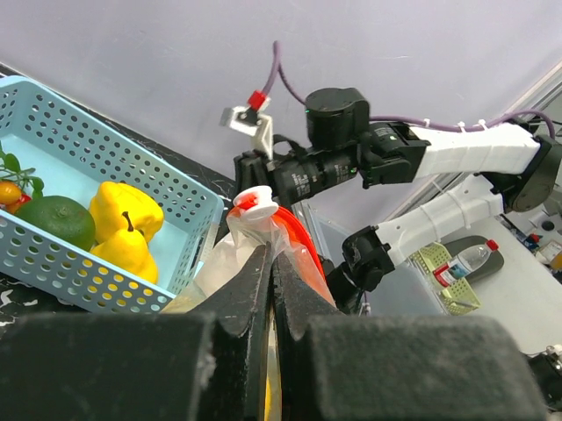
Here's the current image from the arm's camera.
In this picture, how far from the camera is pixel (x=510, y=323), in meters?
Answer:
Depth: 2.105 meters.
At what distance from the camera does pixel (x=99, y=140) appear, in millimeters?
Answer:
452 millimeters or so.
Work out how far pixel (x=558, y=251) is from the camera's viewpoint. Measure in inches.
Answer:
It's 86.8 inches away.
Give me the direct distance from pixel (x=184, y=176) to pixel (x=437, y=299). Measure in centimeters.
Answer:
Around 87.8 centimeters, point to point.
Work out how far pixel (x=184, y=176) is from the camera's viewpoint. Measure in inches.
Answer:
18.7 inches.
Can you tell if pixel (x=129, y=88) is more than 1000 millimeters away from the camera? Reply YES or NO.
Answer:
NO
